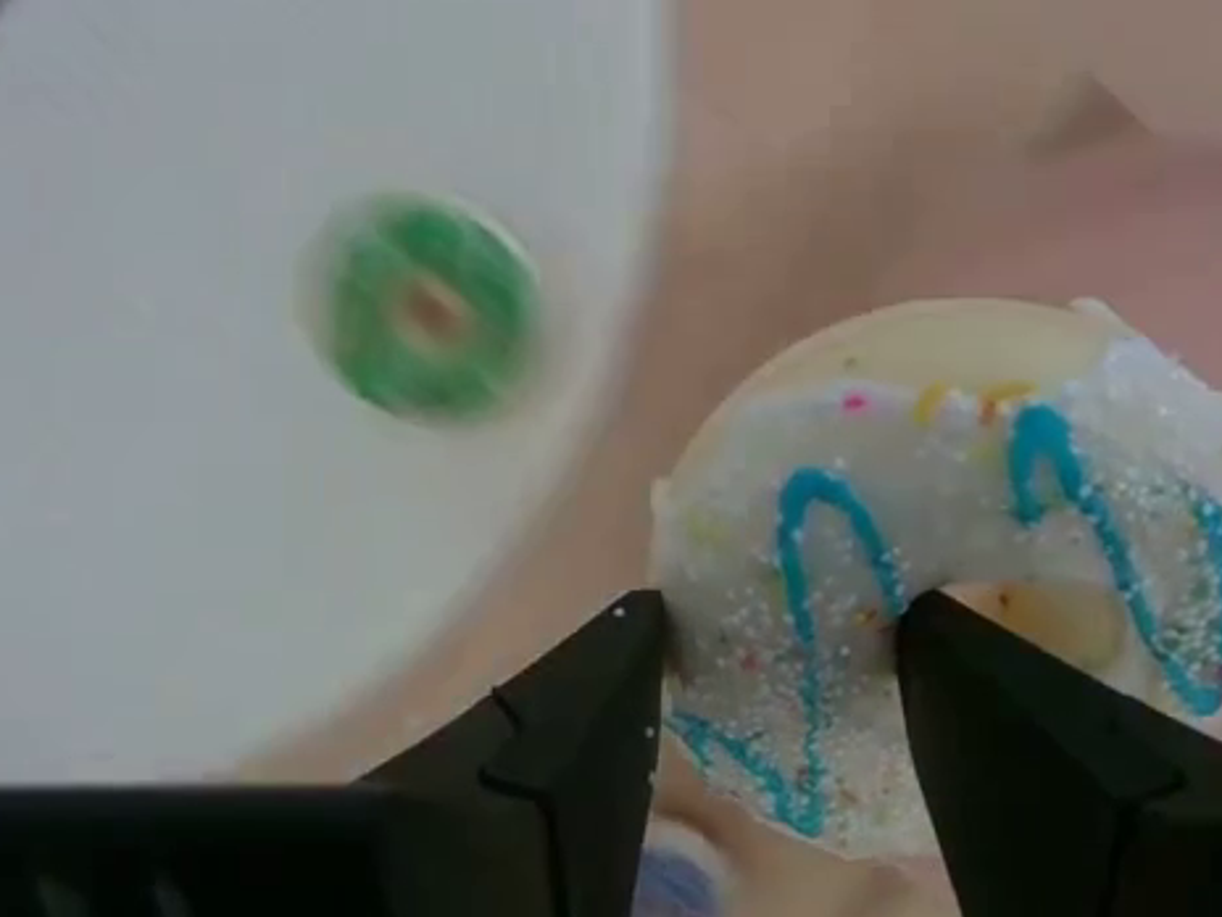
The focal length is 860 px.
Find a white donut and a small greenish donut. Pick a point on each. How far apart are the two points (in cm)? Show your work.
White donut: at (975, 444), depth: about 8.9 cm
Small greenish donut: at (430, 291), depth: about 19.1 cm
Offset in the image plane: about 9.8 cm
Depth offset = 19.1 - 8.9 = 10.2 cm
Distance = sqrt(offset in the image plane^2 + depth offset^2) = sqrt(9.8^2 + 10.2^2) = 14.1 cm
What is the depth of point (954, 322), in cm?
9.6
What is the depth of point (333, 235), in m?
0.187
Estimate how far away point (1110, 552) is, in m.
0.093
